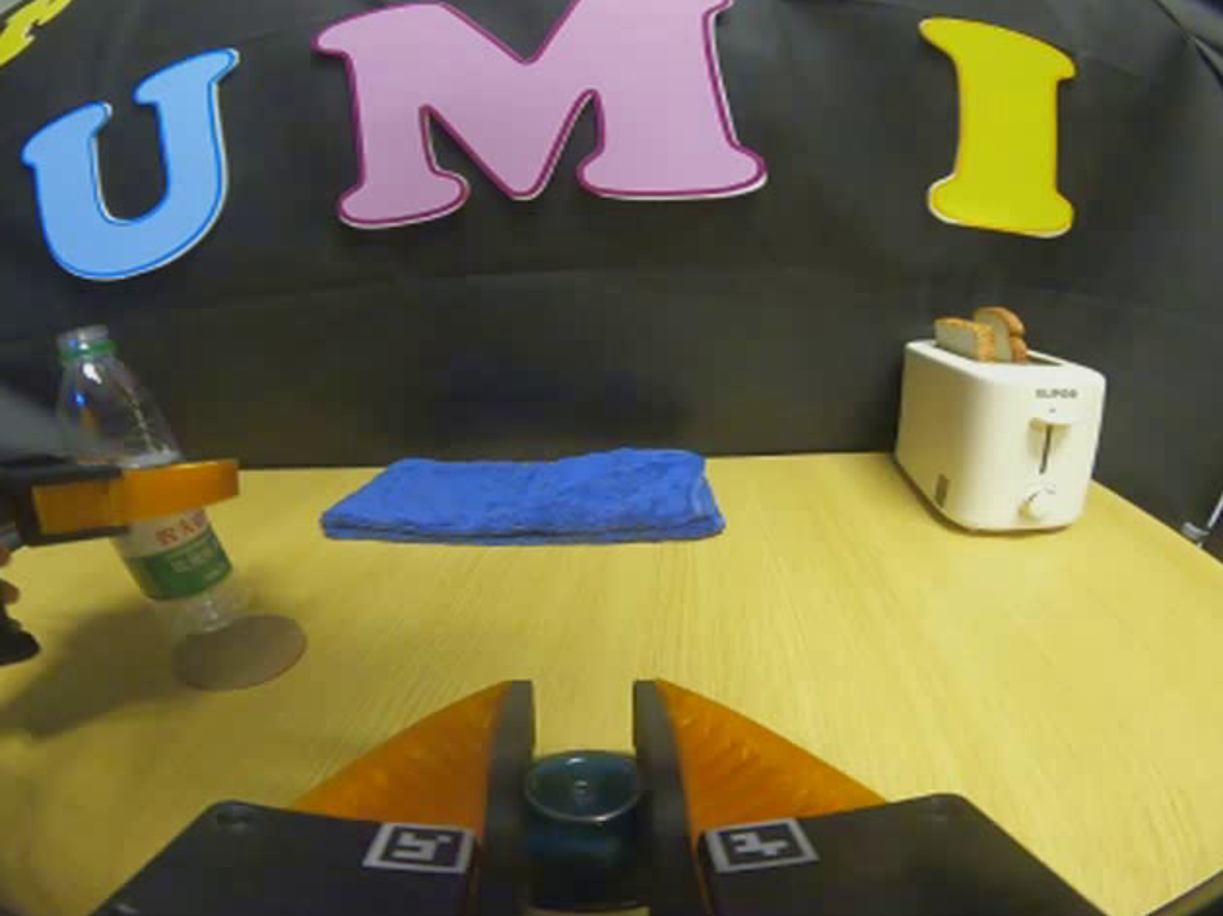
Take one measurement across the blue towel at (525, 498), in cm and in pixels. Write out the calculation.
Physical size ≈ 35.5 cm
Opposite edges: (332, 507), (712, 491)
Size in pixels = √((712 - 332)² + (507 - 491)²) = 380 px
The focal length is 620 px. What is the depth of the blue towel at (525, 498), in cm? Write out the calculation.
Distance = focal length × physical size / size in pixels = 620 × 35.5 / 380 = 57.9 cm
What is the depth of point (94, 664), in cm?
33.4
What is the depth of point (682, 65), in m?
0.454
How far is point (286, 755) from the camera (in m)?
0.270
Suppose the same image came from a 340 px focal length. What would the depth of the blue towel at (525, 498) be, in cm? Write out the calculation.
Distance = focal length × physical size / size in pixels = 340 × 35.5 / 380 = 31.8 cm
